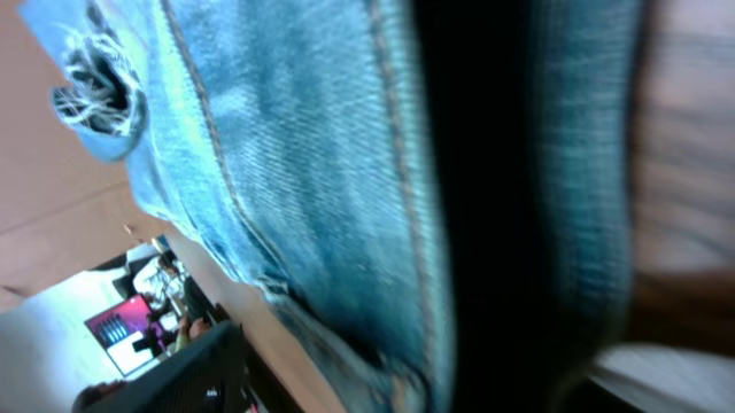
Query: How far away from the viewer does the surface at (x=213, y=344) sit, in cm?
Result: 7.7 cm
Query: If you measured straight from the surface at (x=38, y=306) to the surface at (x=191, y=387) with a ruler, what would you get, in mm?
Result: 3423 mm
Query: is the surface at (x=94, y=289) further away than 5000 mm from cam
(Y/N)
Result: N
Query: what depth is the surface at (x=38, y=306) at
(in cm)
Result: 256.9 cm
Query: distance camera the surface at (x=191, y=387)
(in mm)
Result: 68 mm
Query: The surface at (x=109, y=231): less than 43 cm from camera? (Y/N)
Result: N
